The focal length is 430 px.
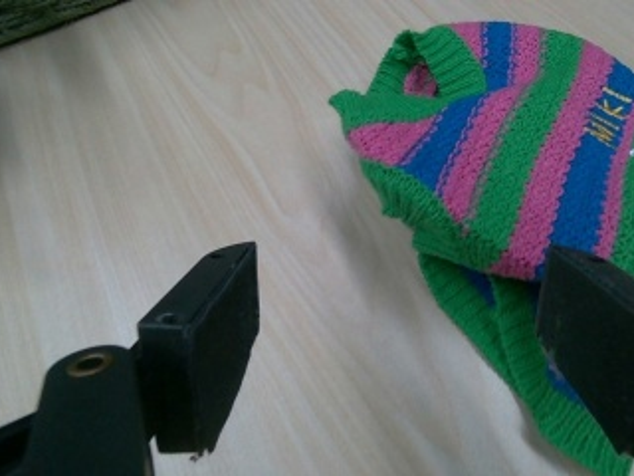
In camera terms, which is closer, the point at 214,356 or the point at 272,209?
the point at 214,356

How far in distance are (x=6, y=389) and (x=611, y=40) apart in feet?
1.157

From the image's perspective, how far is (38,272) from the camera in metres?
0.222

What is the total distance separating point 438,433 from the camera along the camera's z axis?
0.158m

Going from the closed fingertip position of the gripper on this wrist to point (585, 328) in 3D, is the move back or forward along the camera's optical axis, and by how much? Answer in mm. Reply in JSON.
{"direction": "back", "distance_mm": 33}

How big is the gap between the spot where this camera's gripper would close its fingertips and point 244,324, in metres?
0.042

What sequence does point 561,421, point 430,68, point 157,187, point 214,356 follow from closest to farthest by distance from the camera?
1. point 214,356
2. point 561,421
3. point 430,68
4. point 157,187

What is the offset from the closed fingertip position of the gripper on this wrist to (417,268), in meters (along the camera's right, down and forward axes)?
(0.026, 0.007, 0.078)

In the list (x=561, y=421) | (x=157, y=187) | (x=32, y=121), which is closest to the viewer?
(x=561, y=421)

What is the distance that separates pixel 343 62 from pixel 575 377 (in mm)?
222

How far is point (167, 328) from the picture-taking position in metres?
0.066

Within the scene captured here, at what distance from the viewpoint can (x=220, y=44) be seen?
0.280 m

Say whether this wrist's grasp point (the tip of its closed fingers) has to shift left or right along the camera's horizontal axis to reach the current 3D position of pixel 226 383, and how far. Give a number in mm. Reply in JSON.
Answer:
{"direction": "left", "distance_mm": 35}

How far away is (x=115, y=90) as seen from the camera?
0.903 ft

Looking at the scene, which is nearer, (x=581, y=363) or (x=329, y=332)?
(x=581, y=363)

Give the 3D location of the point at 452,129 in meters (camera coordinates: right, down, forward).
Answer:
(0.051, -0.040, 0.157)

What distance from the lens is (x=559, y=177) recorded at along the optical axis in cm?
14.7

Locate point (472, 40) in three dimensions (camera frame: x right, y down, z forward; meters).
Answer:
(0.075, -0.095, 0.201)

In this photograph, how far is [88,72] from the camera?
0.287 m

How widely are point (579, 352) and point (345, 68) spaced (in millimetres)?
215

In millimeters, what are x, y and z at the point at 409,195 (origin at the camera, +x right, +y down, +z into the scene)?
(33, -15, 149)

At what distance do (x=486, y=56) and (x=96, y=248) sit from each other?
0.692 feet

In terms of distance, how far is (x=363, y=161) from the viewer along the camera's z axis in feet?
0.534

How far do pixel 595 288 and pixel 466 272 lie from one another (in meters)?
0.103

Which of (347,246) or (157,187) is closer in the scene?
(347,246)

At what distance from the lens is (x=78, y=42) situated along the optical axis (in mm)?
303

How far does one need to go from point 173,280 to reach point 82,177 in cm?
9.0
